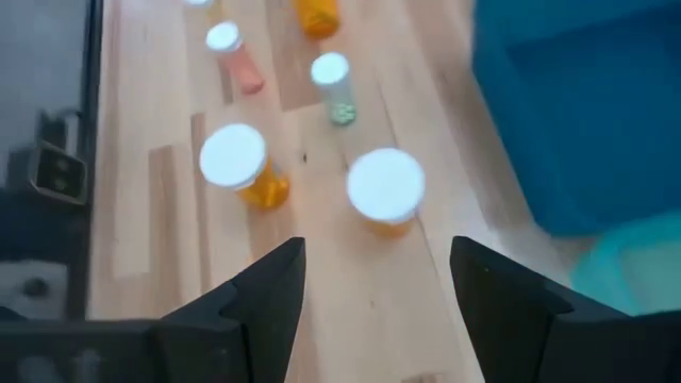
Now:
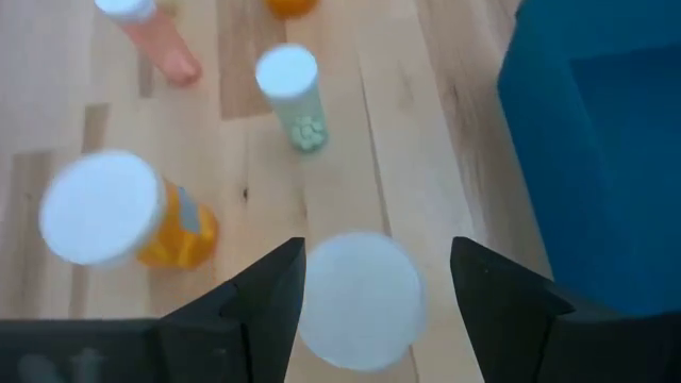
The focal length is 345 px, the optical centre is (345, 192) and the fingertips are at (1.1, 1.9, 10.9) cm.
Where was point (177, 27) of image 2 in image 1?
[249, 55]
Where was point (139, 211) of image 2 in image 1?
[255, 157]
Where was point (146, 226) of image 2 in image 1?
[260, 165]
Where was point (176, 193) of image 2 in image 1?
[269, 152]
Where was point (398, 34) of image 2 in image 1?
[399, 39]
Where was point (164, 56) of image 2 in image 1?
[242, 75]
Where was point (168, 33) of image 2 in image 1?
[246, 58]
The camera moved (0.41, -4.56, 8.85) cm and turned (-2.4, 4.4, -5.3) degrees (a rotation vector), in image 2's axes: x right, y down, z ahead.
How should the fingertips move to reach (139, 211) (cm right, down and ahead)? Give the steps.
Match in image 1: (255, 157)
Lens distortion: small
Without the rotation = (255, 157) rotated by (2.4, -4.4, 5.3) degrees = (230, 132)
Disparity in x = 230 - 139 = 91 px
Pixels from centre = 230 - 345 = -115 px
Depth = (focal length * move right - pixels from centre * move ahead) / disparity = (345 * 0.41 - (-115) * 8.85) / 91 = (141.45 - (-1017.75)) / 91 = 1159.2 / 91 = 12.7 cm
Right of the camera = (x - centre x) * depth / focal length = (139 - 345) * 12.7 / 345 = -7.6 cm
Down from the camera = (y - centre y) * depth / focal length = (211 - 192) * 12.7 / 345 = 0.7 cm
Offset = (right, down, depth) - fingertips = (-7.6, 0.7, 12.7) - (1.1, 1.9, 10.9) = (-8.7, -1.2, 1.8) cm
Between the fingers? no
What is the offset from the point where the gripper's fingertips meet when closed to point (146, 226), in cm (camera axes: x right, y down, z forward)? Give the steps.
Match in image 1: (260, 165)
Lens distortion: small
Without the rotation = (260, 165) rotated by (2.4, -4.4, 5.3) degrees = (235, 140)
Disparity in x = 235 - 146 = 89 px
Pixels from centre = 235 - 345 = -110 px
Depth = (focal length * move right - pixels from centre * move ahead) / disparity = (345 * 0.41 - (-110) * 8.85) / 89 = (141.45 - (-973.5)) / 89 = 1114.95 / 89 = 12.5 cm
Right of the camera = (x - centre x) * depth / focal length = (146 - 345) * 12.5 / 345 = -7.2 cm
Down from the camera = (y - centre y) * depth / focal length = (226 - 192) * 12.5 / 345 = 1.2 cm
Offset = (right, down, depth) - fingertips = (-7.2, 1.2, 12.5) - (1.1, 1.9, 10.9) = (-8.3, -0.7, 1.6) cm
Between the fingers? no
